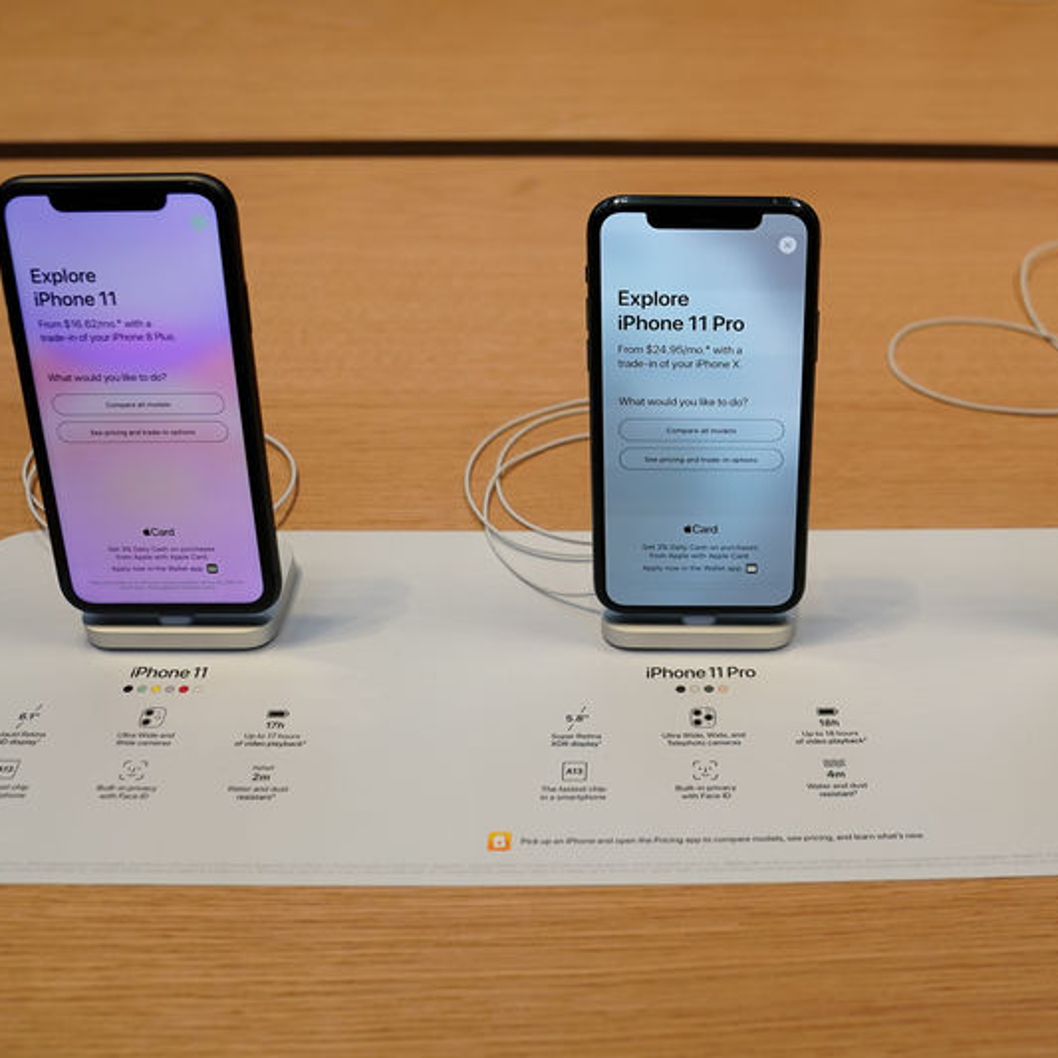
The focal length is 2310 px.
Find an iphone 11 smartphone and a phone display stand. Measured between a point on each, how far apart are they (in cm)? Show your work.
Iphone 11 smartphone: pixel (139, 390), depth ≈ 72.8 cm
Phone display stand: pixel (197, 626), depth ≈ 75.9 cm
Offset across the image ≈ 7.7 cm
Depth offset = 75.9 - 72.8 = 3.1 cm
Total distance = √(offset across the image² + depth offset²) = √(7.7² + 3.1²) = 8.3 cm
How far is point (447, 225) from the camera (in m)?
0.992
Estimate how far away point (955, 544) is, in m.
0.814
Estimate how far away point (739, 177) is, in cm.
102.3
